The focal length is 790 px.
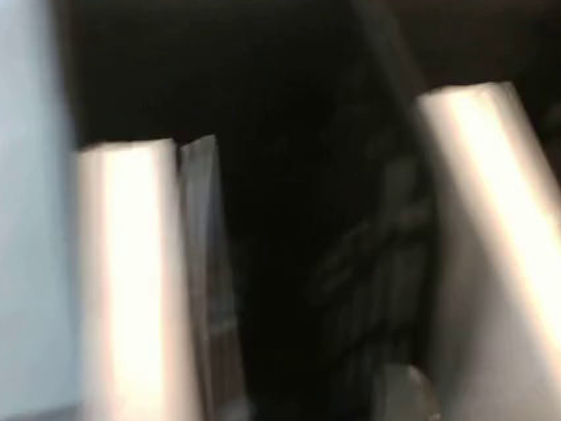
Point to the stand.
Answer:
[300,97]

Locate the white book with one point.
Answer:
(510, 291)

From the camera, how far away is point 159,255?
173 millimetres

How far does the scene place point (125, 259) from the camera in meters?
0.17

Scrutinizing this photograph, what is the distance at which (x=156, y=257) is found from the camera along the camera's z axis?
17.2 centimetres

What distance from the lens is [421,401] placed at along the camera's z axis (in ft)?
0.32
